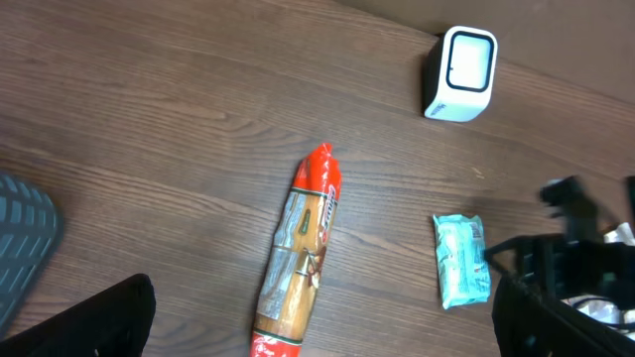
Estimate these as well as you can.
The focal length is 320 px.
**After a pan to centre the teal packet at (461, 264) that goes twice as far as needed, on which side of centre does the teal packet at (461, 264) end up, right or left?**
left

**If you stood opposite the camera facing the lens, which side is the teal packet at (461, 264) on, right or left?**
left

